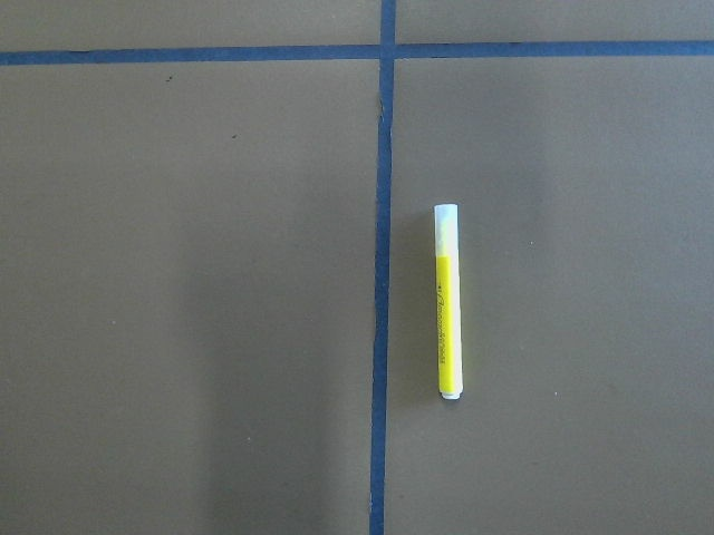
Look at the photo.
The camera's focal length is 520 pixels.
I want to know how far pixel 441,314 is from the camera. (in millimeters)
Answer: Approximately 352 mm
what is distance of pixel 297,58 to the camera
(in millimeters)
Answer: Approximately 371 mm
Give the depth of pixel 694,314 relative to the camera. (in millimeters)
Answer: Approximately 349 mm
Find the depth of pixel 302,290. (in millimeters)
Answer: Approximately 370 mm
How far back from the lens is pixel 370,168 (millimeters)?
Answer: Approximately 367 mm
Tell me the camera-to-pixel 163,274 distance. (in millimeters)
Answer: Approximately 378 mm
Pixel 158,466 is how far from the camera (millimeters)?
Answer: Approximately 377 mm
